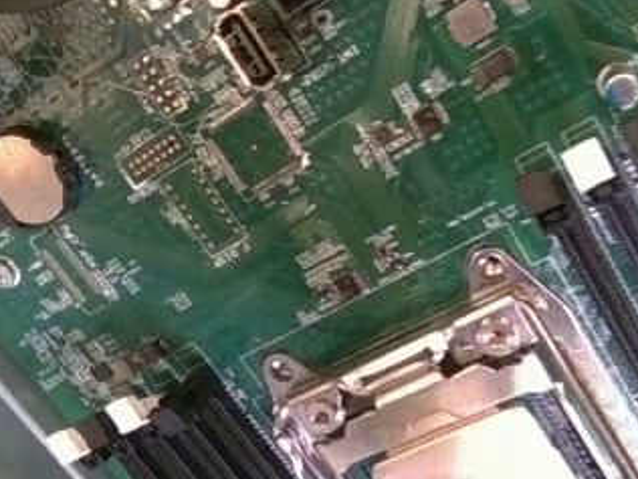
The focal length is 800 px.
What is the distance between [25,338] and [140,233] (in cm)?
4.7

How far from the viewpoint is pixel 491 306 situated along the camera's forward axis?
6.42 inches

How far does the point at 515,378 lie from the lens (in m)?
0.164

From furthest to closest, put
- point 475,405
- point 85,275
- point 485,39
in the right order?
point 85,275
point 475,405
point 485,39

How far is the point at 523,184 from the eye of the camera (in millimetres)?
138

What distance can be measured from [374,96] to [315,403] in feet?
0.232

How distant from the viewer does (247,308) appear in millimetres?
186

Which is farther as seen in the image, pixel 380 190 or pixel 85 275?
pixel 85 275

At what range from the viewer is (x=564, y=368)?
0.539 feet

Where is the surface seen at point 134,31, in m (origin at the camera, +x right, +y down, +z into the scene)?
(-0.036, -0.041, 0.168)

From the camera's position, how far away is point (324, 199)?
17.0 centimetres

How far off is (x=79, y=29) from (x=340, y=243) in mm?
68

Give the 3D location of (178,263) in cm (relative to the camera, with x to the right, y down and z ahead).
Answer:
(-3.1, 0.6, 18.6)

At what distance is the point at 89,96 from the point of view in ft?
0.578

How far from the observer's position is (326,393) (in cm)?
18.2

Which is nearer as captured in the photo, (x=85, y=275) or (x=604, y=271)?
(x=604, y=271)

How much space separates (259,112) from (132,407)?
0.236 feet
